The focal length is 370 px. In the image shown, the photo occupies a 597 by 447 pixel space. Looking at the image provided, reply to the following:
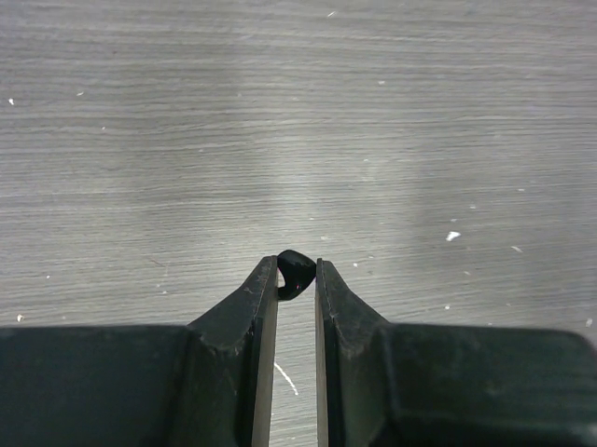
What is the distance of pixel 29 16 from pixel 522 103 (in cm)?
32.5

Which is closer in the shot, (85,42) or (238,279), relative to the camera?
(85,42)

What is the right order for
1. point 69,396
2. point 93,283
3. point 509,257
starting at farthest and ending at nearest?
point 509,257 > point 93,283 > point 69,396

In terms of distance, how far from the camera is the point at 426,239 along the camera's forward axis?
0.932 feet

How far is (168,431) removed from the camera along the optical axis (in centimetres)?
3.3

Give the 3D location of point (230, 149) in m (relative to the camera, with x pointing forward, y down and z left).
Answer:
(0.236, -0.049, 0.044)

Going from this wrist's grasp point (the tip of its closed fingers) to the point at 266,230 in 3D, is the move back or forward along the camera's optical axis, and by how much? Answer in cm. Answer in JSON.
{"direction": "forward", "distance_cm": 10.6}

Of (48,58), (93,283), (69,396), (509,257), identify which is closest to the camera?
(69,396)

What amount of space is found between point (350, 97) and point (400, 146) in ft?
0.168

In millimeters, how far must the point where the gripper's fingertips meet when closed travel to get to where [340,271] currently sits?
131

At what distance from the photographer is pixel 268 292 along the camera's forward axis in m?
0.105

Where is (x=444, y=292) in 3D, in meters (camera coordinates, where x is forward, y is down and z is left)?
(0.301, 0.056, -0.120)

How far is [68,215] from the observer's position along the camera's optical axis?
225mm

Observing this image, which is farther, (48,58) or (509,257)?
(509,257)

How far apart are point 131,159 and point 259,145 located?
0.080 metres

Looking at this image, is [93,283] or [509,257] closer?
[93,283]

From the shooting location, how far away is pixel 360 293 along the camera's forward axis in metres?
0.283

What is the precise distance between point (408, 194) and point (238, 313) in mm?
211

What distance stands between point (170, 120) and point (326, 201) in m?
0.115

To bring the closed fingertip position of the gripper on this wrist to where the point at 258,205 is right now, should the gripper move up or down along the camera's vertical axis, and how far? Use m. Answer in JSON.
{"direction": "up", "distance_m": 0.030}

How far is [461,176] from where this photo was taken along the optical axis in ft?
0.908

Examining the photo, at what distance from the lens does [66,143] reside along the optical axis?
0.215m

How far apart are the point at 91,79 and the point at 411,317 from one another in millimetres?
281

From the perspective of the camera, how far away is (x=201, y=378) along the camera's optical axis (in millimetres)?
43

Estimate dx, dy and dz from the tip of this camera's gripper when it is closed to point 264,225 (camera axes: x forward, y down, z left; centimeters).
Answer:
(10.4, -1.6, 2.1)

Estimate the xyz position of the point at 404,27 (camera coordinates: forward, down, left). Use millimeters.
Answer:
(240, -131, -70)

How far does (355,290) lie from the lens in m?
0.282
